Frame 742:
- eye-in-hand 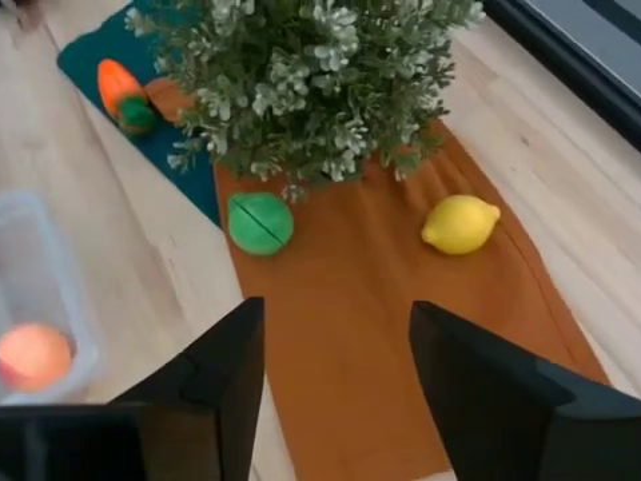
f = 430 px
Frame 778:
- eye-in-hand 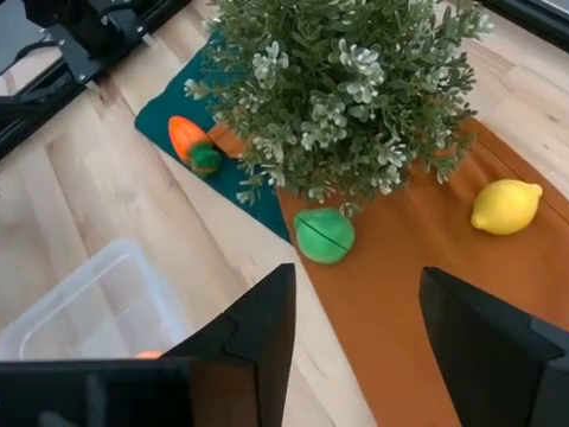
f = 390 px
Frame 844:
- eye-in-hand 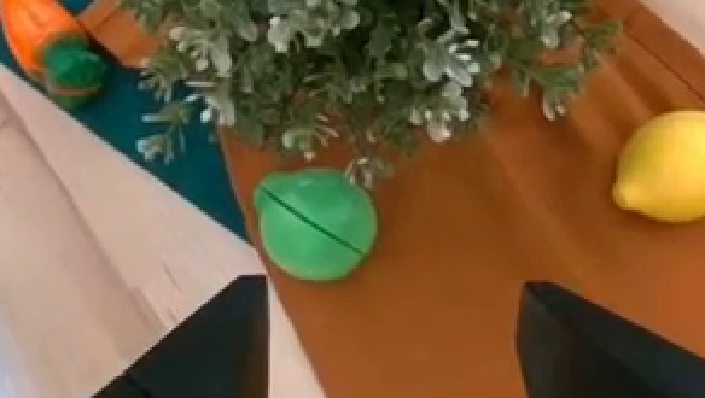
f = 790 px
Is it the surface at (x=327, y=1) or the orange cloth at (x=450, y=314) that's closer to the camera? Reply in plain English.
The surface at (x=327, y=1), it seems.
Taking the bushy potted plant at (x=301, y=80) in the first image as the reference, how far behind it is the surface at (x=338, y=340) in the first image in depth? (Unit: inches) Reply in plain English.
4.9in more distance.
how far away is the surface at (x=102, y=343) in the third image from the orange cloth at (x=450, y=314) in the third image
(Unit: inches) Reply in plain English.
6.7in
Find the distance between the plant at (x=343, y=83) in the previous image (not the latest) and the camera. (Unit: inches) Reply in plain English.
The depth is 8.0in.
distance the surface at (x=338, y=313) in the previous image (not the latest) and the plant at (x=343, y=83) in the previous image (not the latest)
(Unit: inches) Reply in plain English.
About 8.2in apart.
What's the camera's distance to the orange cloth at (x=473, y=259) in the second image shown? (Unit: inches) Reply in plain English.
12.2in, roughly.
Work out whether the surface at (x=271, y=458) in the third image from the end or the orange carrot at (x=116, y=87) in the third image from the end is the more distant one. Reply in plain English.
It's the orange carrot at (x=116, y=87) in the third image from the end.
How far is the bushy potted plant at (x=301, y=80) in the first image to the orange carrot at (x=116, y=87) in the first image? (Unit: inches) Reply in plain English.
Looks like 10.9in.
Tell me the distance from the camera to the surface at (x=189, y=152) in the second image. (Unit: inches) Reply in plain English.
Close to 17.2in.
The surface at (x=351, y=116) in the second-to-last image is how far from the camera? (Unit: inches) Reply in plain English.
Somewhere near 9.0in.
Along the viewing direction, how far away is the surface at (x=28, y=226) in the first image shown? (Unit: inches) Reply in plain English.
Close to 15.4in.
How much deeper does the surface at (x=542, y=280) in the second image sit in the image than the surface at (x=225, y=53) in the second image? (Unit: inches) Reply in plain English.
1.5in more distance.
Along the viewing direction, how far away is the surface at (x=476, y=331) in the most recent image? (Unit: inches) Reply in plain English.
It's roughly 13.3in from the lens.
